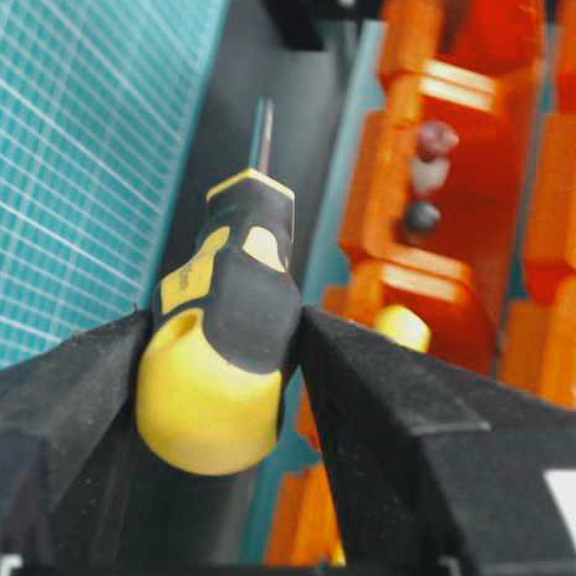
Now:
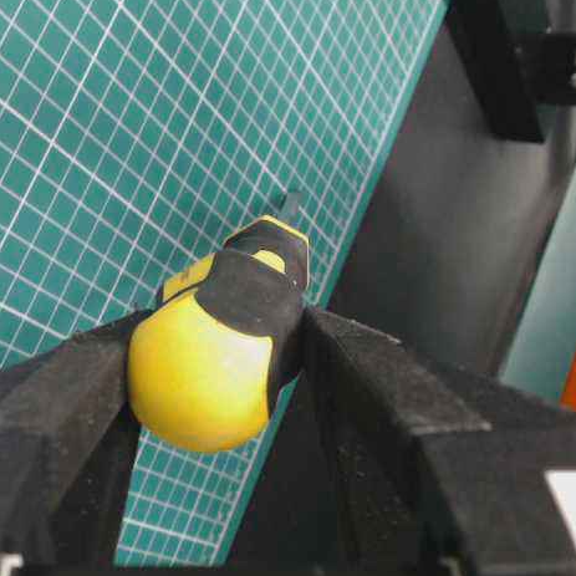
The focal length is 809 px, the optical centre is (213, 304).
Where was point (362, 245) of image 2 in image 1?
[200, 139]
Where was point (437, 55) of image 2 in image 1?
out of view
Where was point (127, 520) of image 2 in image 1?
hidden
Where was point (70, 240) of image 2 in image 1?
[5, 144]
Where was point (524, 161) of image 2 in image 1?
[314, 65]
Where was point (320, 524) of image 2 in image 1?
hidden
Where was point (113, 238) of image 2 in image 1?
[32, 141]
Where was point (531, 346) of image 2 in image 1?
[337, 216]
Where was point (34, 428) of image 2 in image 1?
on the gripper
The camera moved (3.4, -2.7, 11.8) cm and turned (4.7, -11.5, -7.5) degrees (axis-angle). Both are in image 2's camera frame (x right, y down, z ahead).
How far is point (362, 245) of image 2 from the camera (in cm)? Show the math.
Match in image 1: (200, 139)
Lens distortion: small
Corrected for the turn = (200, 139) rotated by (-4.7, 11.5, 7.5) degrees = (380, 215)
Parallax in y = 215 - 245 = -30 px
Pixels from centre = 215 - 304 = -89 px
Depth = (focal length × move down - pixels from centre × move ahead) / parallax = (809 × (-2.7) - (-89) × 11.8) / (-30) = (-2184.3 - (-1050.2)) / (-30) = -1134.1 / (-30) = 37.8 cm
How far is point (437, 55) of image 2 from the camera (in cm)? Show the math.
Match in image 1: out of view, so can't triangulate
Depth by eye ≈ 38.9 cm
